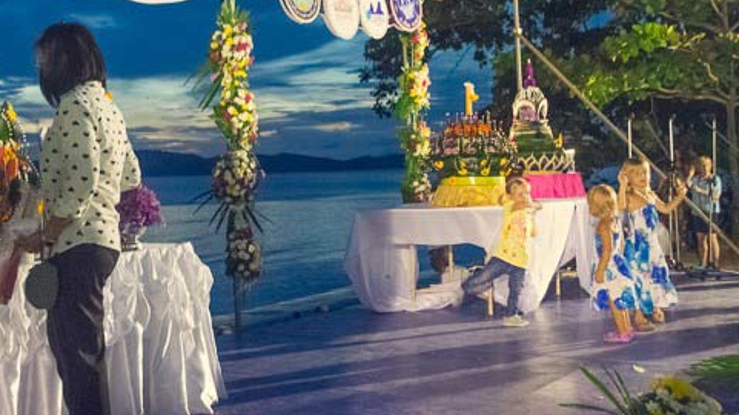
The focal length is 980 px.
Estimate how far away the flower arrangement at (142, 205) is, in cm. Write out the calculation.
Edges: (143, 182), (143, 228)
Real size ≈ 23.6 cm
Size in pixels = 228 - 182 = 46 px
Depth = focal length * real size / size in pixels = 980 * 23.6 / 46 = 502.8 cm
